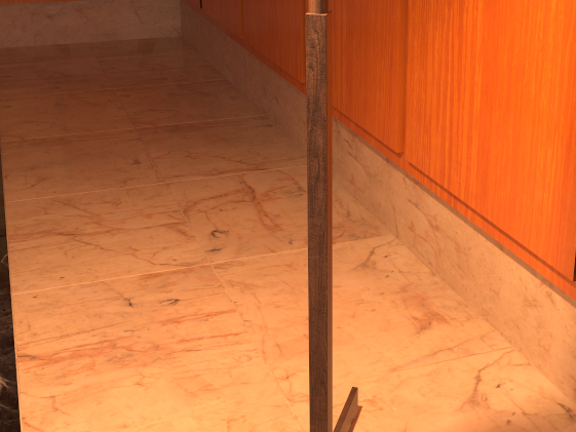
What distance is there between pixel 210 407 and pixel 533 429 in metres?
0.63

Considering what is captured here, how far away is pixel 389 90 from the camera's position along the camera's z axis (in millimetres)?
2370

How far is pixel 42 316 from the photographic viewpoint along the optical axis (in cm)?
223

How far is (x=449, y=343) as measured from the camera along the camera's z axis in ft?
6.75

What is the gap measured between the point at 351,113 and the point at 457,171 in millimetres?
666

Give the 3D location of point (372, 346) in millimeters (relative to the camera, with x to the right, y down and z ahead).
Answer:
(189, 289, 2055)

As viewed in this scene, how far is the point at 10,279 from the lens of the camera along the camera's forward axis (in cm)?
242

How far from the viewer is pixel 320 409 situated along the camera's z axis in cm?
154

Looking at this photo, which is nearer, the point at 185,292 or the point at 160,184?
the point at 185,292

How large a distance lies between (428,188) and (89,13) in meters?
3.39

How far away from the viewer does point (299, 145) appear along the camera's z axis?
11.1 ft

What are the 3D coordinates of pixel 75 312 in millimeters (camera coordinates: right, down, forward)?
(-504, 227, 2240)

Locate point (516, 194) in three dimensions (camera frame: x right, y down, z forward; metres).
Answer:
(0.46, -0.04, 1.82)

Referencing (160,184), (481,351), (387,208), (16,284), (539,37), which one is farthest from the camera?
(160,184)

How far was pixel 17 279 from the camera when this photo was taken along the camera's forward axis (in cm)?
241

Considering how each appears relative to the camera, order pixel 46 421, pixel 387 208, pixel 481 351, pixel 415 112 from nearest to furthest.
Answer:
1. pixel 46 421
2. pixel 481 351
3. pixel 415 112
4. pixel 387 208

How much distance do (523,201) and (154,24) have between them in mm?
3832

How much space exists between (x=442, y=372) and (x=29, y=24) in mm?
3835

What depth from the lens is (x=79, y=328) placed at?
2.17m

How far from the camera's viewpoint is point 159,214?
279 cm

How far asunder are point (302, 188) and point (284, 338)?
0.95 metres

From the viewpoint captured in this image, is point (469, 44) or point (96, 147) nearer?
point (469, 44)

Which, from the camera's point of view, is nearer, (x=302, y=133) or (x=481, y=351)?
(x=481, y=351)
